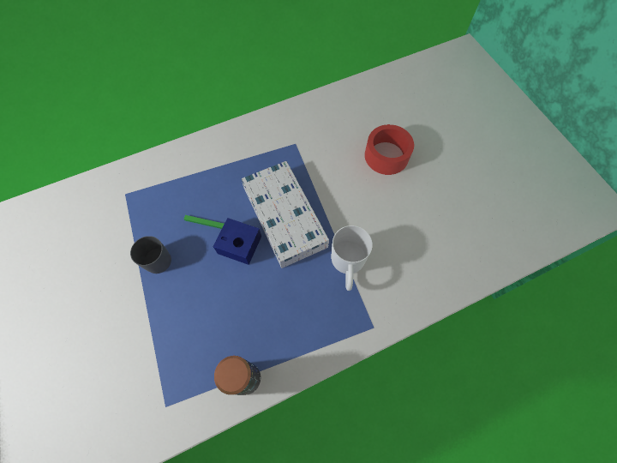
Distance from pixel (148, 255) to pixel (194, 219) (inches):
4.4
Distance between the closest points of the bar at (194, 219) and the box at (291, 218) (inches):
2.6
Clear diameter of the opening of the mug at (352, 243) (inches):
2.8
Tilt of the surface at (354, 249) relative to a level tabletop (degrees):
0
